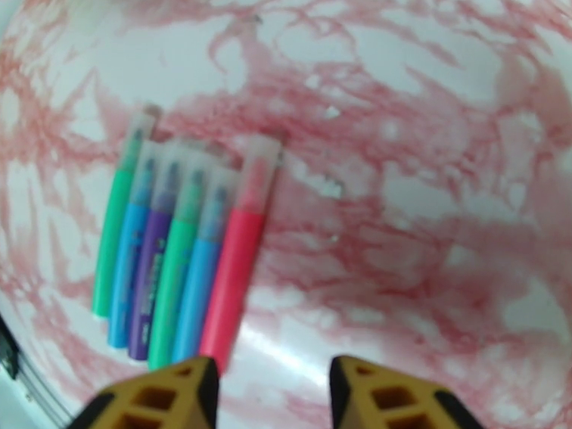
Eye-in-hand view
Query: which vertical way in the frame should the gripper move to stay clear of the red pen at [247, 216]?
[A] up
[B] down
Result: B
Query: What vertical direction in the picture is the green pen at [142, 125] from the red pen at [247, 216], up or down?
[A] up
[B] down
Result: A
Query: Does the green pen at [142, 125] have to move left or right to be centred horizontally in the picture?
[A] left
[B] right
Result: B
